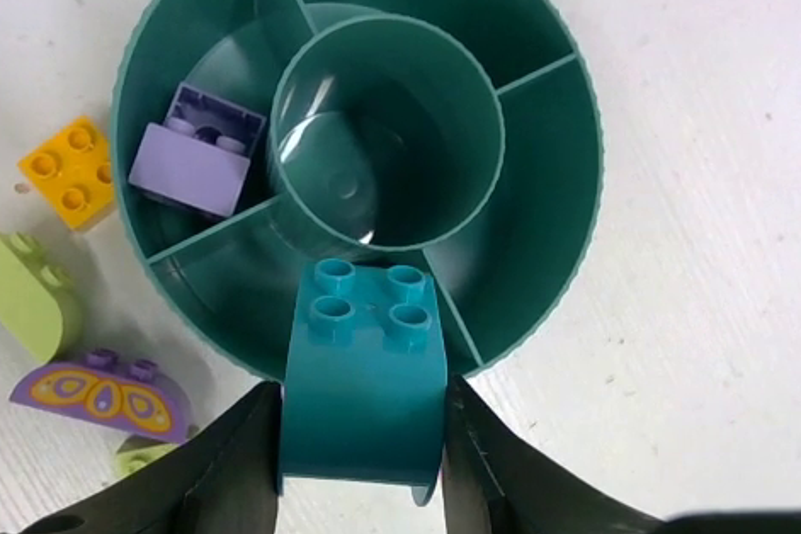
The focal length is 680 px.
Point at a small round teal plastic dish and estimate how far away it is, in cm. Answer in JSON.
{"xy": [414, 73], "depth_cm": 20.4}
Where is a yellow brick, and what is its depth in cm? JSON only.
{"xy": [67, 167], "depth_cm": 25.2}
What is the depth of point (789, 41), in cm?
33.8
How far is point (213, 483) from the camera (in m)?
0.09
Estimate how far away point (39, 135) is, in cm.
26.7
